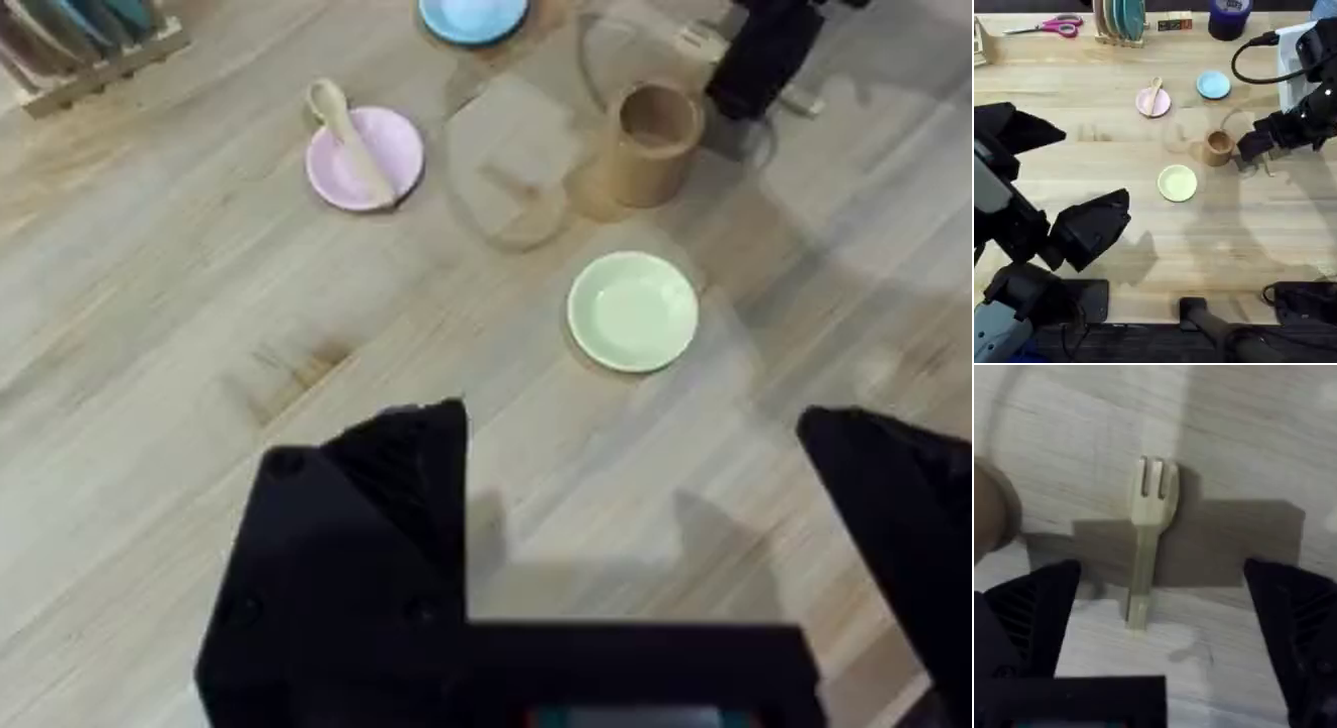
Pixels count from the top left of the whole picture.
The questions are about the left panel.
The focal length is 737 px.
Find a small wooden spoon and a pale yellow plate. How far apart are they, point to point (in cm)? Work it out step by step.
Small wooden spoon: pixel (347, 137), depth ≈ 50.3 cm
Pale yellow plate: pixel (634, 314), depth ≈ 46.0 cm
Gap in the image plane ≈ 22.4 cm
Depth gap = 50.3 − 46.0 = 4.3 cm
Distance = √(gap in the image plane² + depth gap²) = √(22.4² + 4.3²) = 22.8 cm
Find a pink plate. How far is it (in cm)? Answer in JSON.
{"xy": [392, 167], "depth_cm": 49.9}
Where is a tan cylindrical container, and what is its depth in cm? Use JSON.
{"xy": [652, 141], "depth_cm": 47.8}
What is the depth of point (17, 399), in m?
0.469
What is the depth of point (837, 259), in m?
0.468
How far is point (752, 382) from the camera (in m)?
0.447
